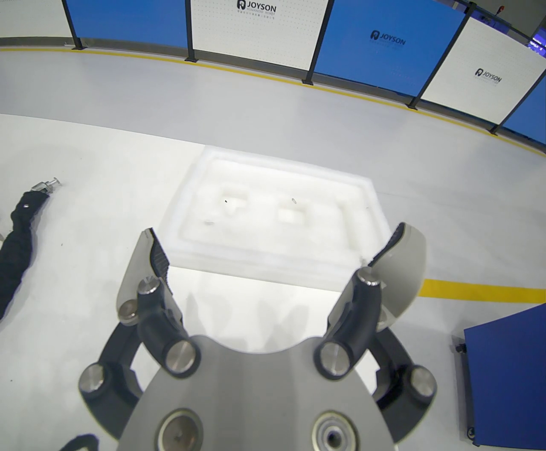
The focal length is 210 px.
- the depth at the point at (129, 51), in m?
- About 2.51 m
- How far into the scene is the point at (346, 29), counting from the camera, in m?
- About 2.06 m
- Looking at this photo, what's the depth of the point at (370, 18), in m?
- About 1.96 m
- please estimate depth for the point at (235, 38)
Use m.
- About 2.23 m
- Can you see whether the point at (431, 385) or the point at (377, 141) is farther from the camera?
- The point at (377, 141)
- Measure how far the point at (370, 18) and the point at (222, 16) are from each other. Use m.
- About 1.59 m
